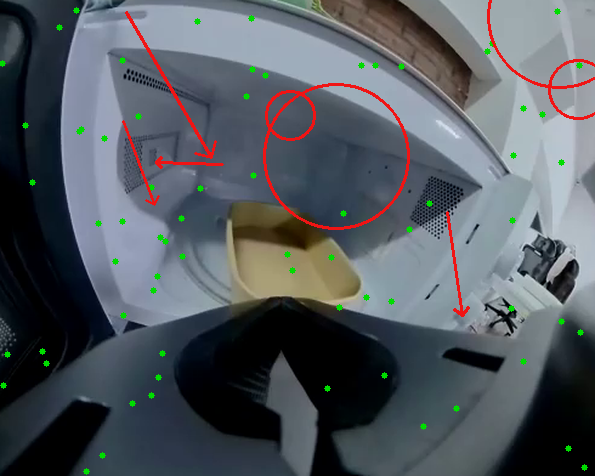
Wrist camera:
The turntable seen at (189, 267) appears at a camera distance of 17 cm.
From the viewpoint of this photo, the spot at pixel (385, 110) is 7 cm away.
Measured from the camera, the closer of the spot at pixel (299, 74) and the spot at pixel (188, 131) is the spot at pixel (299, 74).
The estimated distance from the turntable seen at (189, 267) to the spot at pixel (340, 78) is 20 cm.
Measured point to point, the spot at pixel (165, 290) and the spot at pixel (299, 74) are 19 cm apart.
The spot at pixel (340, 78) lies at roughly 6 cm from the camera.
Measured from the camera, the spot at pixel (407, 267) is 20 cm away.
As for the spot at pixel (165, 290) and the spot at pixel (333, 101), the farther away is the spot at pixel (165, 290).
